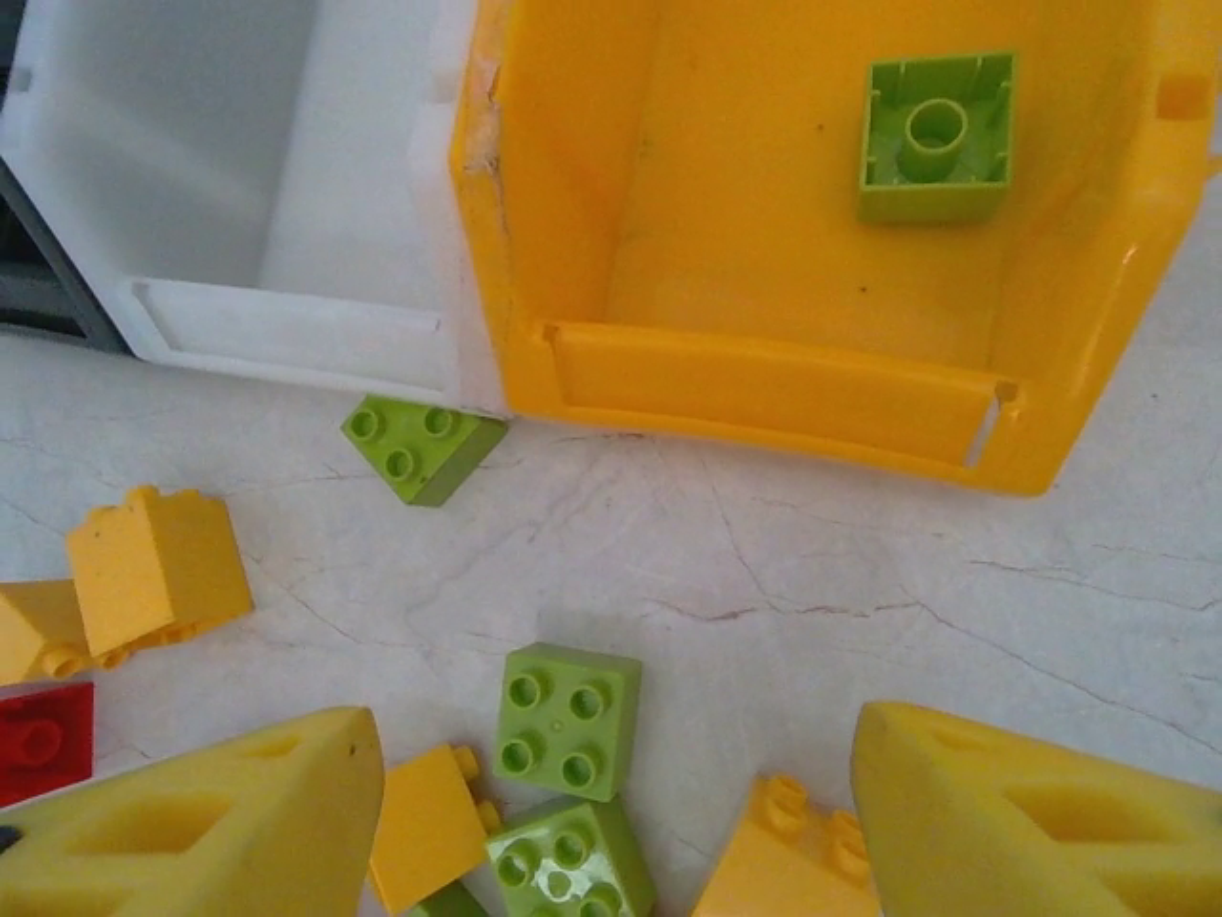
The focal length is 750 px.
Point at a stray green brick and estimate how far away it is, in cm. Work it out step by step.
Location: (566, 858)
Edge pixels: (489, 857), (642, 857)
Span in the image = 642 - 489 = 153 px
Real span ≈ 3.9 cm
Depth = focal length · real span / span in the image = 750 · 3.9 / 153 = 19.1 cm
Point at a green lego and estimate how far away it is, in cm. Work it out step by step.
Location: (566, 726)
Edge pixels: (501, 709), (633, 732)
Span in the image = √((633 - 501)² + (732 - 709)²) = 134 px
Real span ≈ 3.4 cm
Depth = focal length · real span / span in the image = 750 · 3.4 / 134 = 19.0 cm
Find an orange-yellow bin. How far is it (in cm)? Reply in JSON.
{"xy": [684, 277], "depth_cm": 20.4}
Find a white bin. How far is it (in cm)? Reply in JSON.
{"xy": [231, 161], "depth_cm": 22.8}
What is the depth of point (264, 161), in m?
0.24
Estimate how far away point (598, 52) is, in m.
0.17
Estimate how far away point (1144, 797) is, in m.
0.07
